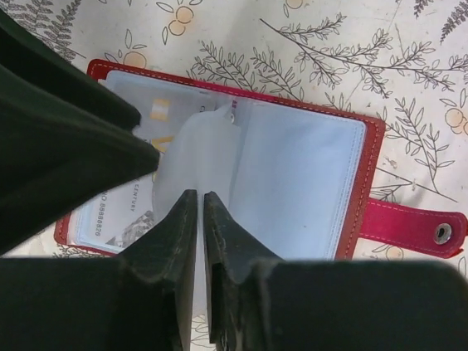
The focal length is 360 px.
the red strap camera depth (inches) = 7
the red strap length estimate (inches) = 2
